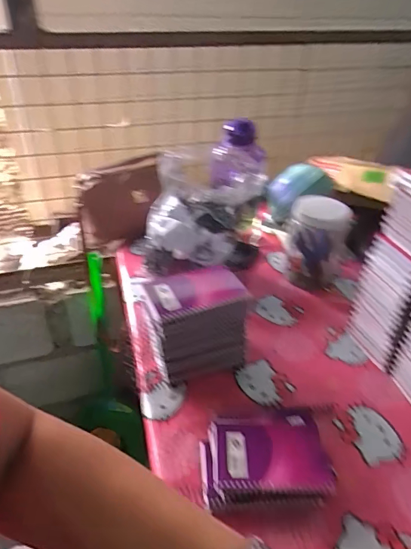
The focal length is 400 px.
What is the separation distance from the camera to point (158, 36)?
0.813 metres

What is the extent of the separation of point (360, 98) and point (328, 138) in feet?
0.424

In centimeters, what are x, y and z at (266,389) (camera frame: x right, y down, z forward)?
(9.0, 16.9, 58.3)

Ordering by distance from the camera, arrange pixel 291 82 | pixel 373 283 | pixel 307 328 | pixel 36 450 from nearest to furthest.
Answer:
1. pixel 36 450
2. pixel 373 283
3. pixel 307 328
4. pixel 291 82

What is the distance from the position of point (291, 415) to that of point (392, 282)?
23.8cm

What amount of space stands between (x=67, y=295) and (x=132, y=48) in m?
0.621

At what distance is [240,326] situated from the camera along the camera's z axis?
55.2 centimetres

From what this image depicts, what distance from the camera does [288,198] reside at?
2.977 ft

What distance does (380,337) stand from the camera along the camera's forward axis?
610 mm

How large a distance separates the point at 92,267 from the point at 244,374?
602 mm

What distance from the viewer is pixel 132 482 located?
0.312 meters

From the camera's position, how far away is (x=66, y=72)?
795mm

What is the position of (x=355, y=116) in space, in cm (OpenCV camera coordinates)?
(41.6, -43.8, 109.3)

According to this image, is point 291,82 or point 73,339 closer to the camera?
point 291,82

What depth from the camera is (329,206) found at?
29.04 inches

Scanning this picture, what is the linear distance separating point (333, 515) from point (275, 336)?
0.281 meters

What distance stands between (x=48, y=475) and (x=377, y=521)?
0.361 m

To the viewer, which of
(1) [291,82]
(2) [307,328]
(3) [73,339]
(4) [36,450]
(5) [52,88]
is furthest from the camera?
(3) [73,339]

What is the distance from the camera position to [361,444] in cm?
51.5

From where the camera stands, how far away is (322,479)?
44.3cm

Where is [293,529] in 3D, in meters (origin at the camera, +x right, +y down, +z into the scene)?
(0.095, 0.276, 0.432)

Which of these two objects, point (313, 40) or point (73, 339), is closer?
point (313, 40)

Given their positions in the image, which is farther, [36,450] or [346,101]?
[346,101]
